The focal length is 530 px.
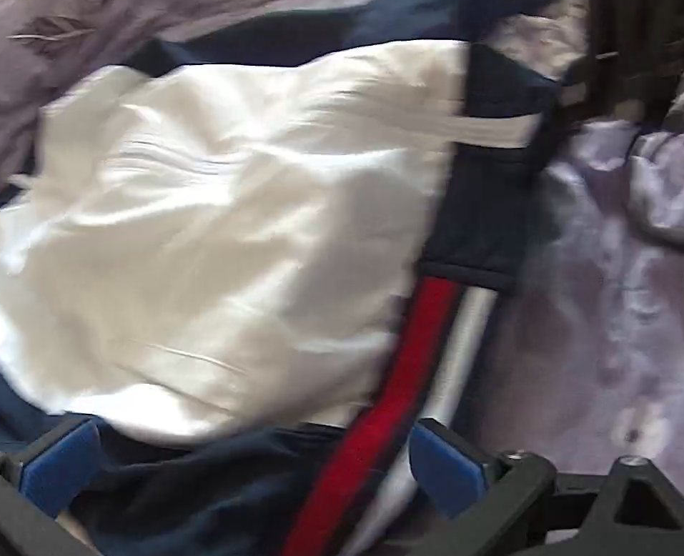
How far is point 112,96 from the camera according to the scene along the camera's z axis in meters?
0.441

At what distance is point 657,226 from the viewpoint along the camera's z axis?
20.6 centimetres

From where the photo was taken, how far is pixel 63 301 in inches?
12.84

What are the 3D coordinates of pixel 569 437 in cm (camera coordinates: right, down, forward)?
(8.7, 5.7, 18.0)

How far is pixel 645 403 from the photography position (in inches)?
6.77

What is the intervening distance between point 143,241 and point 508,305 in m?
0.202

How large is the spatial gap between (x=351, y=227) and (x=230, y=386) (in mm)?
89

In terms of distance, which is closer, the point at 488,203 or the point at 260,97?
the point at 488,203

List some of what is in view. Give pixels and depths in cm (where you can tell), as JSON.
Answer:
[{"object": "lavender bedspread", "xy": [682, 406], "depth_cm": 16.3}, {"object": "navy jacket", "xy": [196, 513]}]

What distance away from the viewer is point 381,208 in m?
0.241

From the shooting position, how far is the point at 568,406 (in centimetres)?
18.7

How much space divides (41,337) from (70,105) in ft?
0.832

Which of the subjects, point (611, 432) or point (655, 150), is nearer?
point (611, 432)

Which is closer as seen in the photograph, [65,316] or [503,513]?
[503,513]

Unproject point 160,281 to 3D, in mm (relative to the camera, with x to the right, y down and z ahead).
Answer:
(-101, 1, 286)

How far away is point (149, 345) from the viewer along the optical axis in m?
0.278

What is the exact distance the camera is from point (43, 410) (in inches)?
11.00

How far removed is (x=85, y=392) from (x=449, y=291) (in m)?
0.216
